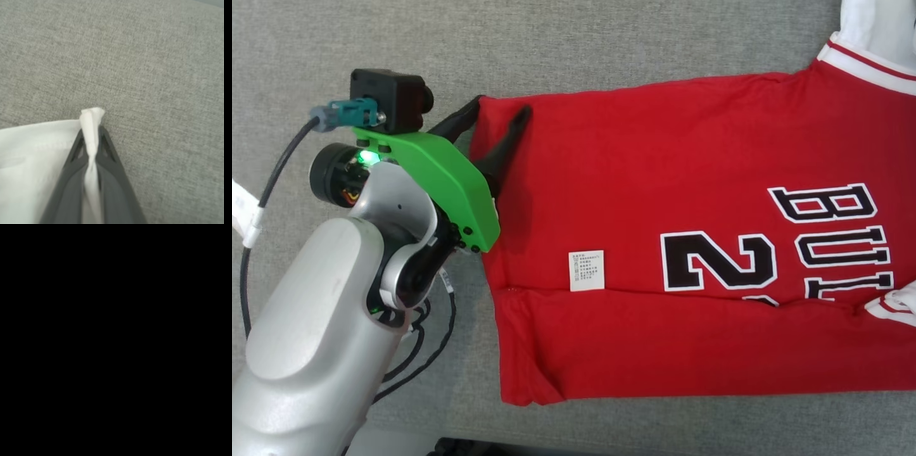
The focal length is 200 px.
(1) Now determine: the spot at 181,26 or the spot at 170,135, which is farther from the camera?
Solution: The spot at 181,26 is the more distant one.
(2) Depth to the spot at 177,213, please.
Solution: Roughly 0.101 m from the viewpoint.
(3) Please determine whether the spot at 201,71 is closer to the camera than the spot at 7,88. Reply YES or NO.
Solution: NO.
